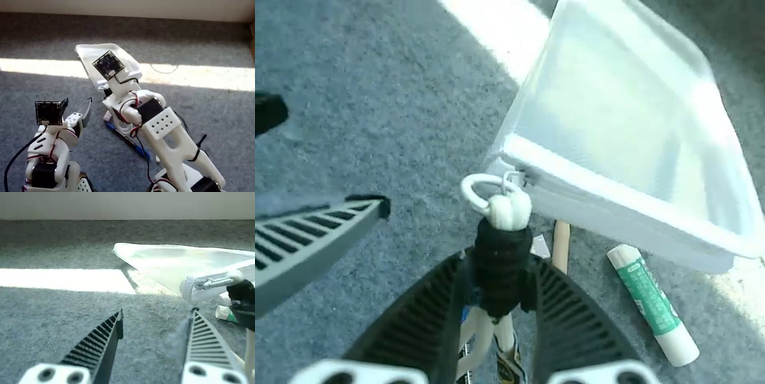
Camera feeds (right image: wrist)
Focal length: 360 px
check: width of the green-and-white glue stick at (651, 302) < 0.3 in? No
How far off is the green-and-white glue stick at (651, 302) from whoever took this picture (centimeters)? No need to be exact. 23
